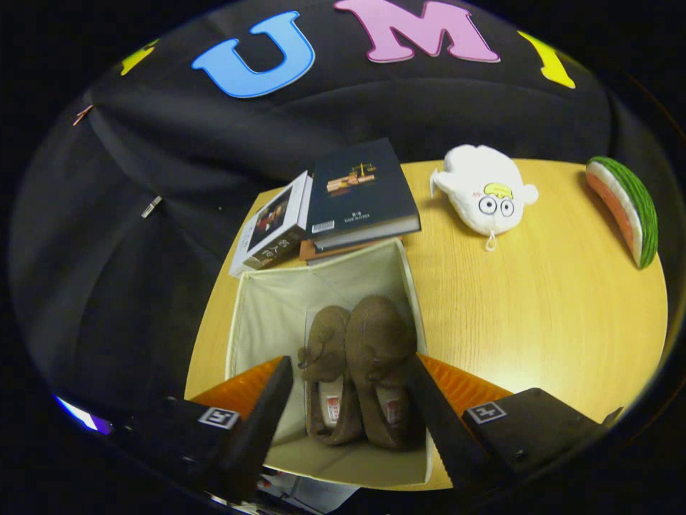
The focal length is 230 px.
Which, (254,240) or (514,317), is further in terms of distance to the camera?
(254,240)

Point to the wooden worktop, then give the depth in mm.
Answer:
(530,315), 259 mm

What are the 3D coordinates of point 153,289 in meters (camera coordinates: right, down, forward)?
(-0.702, 0.123, 0.646)

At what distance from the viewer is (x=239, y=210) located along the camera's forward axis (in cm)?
82.0

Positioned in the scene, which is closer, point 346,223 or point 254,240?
point 346,223

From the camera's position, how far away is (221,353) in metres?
0.43

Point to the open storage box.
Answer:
(266, 315)

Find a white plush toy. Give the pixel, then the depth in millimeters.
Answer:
(484, 189), 309 millimeters

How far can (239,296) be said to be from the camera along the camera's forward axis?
0.821 feet

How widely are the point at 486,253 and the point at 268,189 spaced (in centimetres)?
70.5

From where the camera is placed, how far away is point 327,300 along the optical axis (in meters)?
0.33

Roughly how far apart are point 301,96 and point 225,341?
72.1 cm

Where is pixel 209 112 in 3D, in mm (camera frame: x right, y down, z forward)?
(-399, -497, 476)

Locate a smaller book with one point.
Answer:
[270, 229]

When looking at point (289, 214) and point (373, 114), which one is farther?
point (373, 114)

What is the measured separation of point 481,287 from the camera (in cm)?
32.1

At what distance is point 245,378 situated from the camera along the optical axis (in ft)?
0.36

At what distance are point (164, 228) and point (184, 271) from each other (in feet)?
0.70

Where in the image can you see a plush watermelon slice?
[627, 207]

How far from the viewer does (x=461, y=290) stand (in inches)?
13.13

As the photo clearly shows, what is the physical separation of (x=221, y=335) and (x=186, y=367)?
1.608 ft

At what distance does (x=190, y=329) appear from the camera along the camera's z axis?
74.7 centimetres
